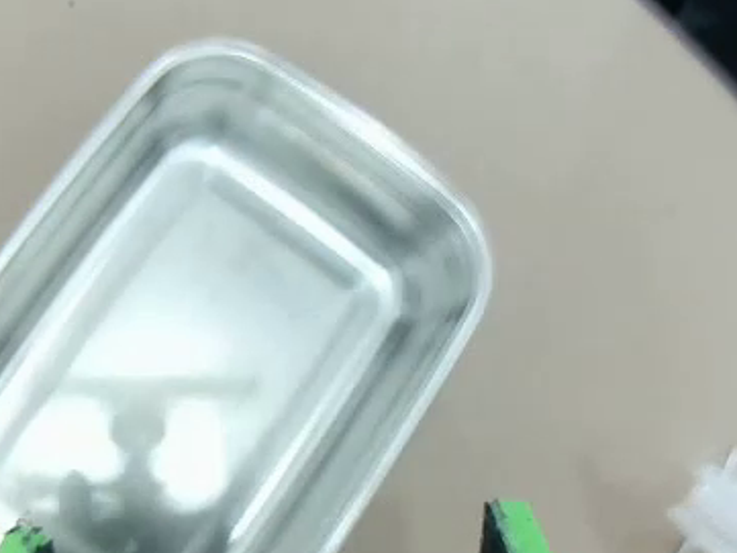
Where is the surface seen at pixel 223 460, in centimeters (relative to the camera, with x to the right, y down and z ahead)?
(-5.1, 6.4, 25.3)

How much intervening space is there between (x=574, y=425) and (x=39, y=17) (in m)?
0.274

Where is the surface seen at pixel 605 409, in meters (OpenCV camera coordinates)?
(0.102, 0.054, 0.305)

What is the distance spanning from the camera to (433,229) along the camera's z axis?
255 mm

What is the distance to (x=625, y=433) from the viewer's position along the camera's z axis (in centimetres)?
30.6

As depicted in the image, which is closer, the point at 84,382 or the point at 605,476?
the point at 84,382

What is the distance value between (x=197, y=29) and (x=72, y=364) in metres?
0.141

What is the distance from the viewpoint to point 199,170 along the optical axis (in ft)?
0.893

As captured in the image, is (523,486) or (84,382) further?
(523,486)

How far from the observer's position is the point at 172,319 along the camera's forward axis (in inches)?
10.15

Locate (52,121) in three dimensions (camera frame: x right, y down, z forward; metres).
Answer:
(-0.117, -0.061, 0.259)

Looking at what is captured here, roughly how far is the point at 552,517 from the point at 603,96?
19.4 cm

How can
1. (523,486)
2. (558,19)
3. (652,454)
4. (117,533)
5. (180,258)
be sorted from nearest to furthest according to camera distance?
(117,533), (180,258), (523,486), (652,454), (558,19)

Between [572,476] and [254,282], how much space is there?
15.2cm

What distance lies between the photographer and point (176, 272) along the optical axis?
26.2 cm

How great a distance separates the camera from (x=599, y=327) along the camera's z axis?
0.312 metres

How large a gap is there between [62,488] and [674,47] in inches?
14.10

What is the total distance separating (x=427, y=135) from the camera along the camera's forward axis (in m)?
0.304

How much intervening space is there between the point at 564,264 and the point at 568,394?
5.5 centimetres

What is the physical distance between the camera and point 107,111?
26.7 cm

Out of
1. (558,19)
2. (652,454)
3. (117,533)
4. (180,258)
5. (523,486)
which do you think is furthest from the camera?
(558,19)

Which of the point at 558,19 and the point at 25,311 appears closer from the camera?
the point at 25,311

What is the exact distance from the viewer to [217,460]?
0.827 ft
